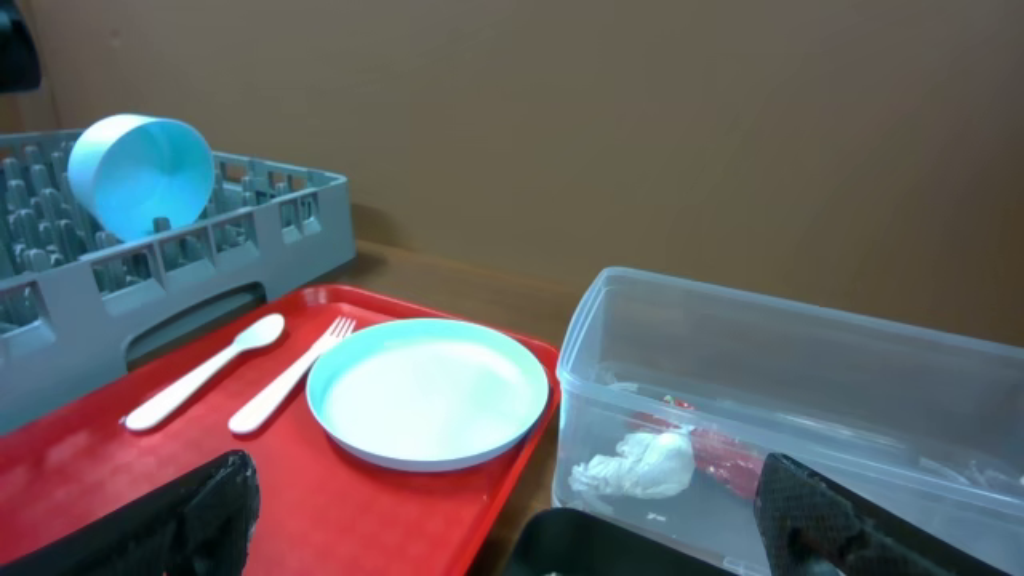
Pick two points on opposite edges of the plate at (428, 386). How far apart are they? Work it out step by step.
Physical size ≈ 17.8 cm
Edge pixels: (308, 395), (548, 395)
Size in the image = 548 - 308 = 240 px
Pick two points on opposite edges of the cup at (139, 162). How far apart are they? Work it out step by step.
Physical size ≈ 9.4 cm
Edge pixels: (125, 114), (155, 216)
Size in the image = sqrt((155 - 125)^2 + (216 - 114)^2) = 106 px
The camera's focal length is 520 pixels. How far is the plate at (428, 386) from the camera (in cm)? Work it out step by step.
Depth = focal length * physical size / size in the image = 520 * 17.8 / 240 = 38.6 cm
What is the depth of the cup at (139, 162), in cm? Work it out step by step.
Depth = focal length * physical size / size in the image = 520 * 9.4 / 106 = 46.1 cm
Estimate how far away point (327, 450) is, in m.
0.349
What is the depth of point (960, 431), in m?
0.384
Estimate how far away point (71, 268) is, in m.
0.355
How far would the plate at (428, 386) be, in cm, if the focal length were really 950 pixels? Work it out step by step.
Depth = focal length * physical size / size in the image = 950 * 17.8 / 240 = 70.5 cm
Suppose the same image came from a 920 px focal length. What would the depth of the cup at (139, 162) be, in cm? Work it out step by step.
Depth = focal length * physical size / size in the image = 920 * 9.4 / 106 = 81.6 cm
